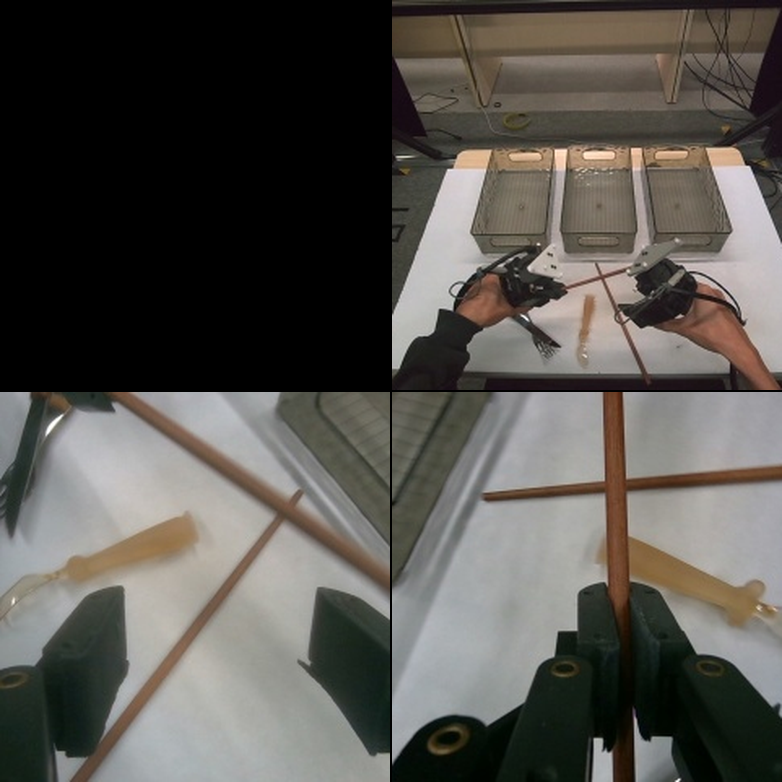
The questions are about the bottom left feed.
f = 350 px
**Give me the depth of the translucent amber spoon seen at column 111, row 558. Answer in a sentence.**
Measured from the camera, the translucent amber spoon seen at column 111, row 558 is 207 mm away.

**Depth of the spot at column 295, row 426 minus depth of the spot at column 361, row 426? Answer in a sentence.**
Compared with the spot at column 361, row 426, the spot at column 295, row 426 is farther from the lens by 48 mm.

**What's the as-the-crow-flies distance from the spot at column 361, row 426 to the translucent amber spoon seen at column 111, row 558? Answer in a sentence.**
The vector from the spot at column 361, row 426 to the translucent amber spoon seen at column 111, row 558 has a length of 161 mm.

